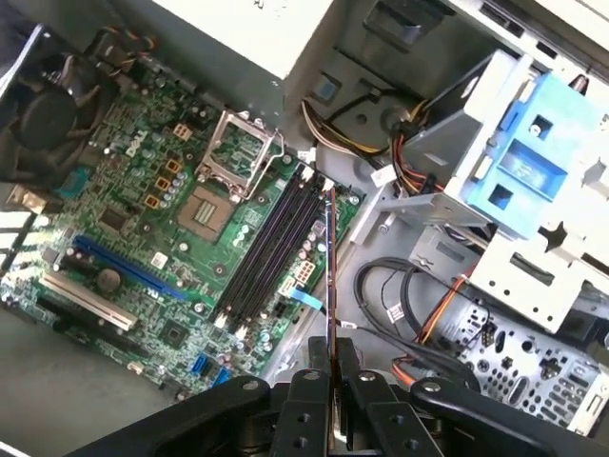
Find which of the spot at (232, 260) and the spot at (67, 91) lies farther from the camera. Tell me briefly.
The spot at (232, 260) is more distant.
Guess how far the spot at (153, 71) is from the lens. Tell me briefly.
I'd estimate 33.1 centimetres.
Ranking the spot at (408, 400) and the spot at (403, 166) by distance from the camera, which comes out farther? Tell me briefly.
Probably the spot at (403, 166).
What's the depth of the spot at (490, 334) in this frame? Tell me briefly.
Roughly 32.7 centimetres.
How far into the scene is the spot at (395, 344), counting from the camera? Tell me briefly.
33.1 centimetres, roughly.
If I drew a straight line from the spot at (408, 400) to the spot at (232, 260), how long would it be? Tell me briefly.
Straight line: 25.5 centimetres.
